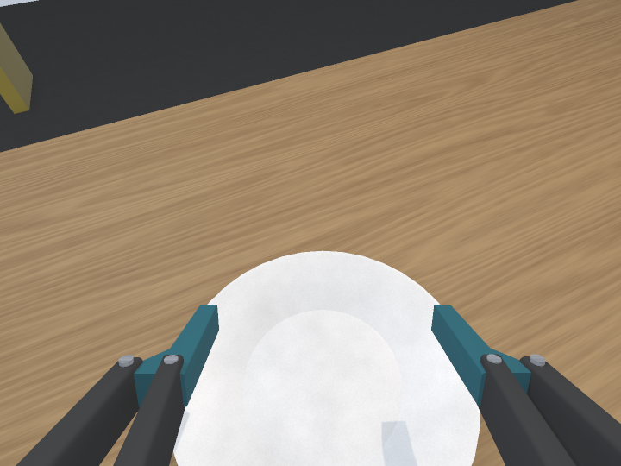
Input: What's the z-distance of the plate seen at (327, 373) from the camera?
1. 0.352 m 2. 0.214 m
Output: 2. 0.214 m
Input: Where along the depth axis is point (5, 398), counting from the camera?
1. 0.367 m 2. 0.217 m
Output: 2. 0.217 m
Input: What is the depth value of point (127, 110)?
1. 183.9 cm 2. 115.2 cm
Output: 1. 183.9 cm
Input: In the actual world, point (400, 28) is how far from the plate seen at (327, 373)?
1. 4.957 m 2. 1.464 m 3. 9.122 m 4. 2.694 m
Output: 4. 2.694 m
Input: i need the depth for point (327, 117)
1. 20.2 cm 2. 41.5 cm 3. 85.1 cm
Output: 2. 41.5 cm
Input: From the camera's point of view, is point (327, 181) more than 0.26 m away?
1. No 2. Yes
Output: 2. Yes
